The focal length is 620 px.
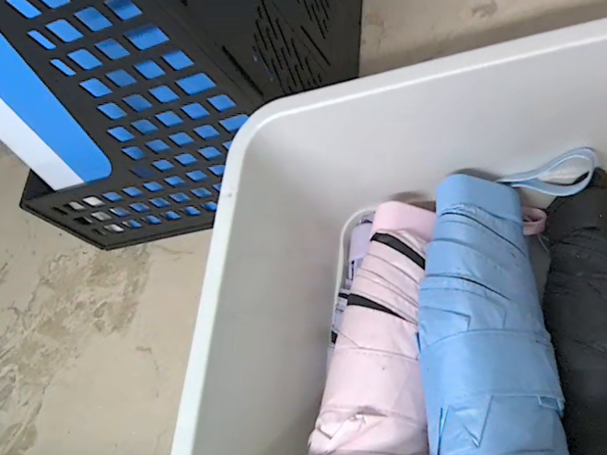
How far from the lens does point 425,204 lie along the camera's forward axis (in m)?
0.393

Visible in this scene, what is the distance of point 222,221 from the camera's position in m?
0.339

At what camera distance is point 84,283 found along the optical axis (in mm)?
612

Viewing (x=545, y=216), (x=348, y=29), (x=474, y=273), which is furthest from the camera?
(x=348, y=29)

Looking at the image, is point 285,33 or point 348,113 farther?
point 285,33

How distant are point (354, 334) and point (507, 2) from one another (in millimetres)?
301

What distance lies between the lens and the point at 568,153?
1.088ft

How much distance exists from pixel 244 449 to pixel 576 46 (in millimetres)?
240

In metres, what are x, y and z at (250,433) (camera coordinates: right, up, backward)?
(-0.024, -0.095, -0.325)

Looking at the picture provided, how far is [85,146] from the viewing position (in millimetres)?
502

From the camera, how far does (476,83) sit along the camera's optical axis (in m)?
0.300

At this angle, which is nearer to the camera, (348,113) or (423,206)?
(348,113)

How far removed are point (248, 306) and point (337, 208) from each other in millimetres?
101

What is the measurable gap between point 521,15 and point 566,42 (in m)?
0.220

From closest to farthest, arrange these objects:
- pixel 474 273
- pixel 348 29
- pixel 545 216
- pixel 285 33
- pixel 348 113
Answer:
pixel 474 273, pixel 348 113, pixel 545 216, pixel 285 33, pixel 348 29

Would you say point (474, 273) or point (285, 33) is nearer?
point (474, 273)

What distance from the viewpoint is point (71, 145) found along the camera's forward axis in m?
0.507

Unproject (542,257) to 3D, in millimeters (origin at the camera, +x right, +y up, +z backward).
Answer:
(149, -17, -364)

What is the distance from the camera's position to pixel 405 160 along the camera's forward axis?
36.4 centimetres

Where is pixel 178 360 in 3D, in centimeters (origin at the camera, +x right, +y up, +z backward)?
(-9.3, -9.6, -51.7)

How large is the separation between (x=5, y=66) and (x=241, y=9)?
18.1cm

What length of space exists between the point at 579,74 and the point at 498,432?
0.162 m

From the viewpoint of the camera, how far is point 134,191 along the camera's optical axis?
51.3 cm
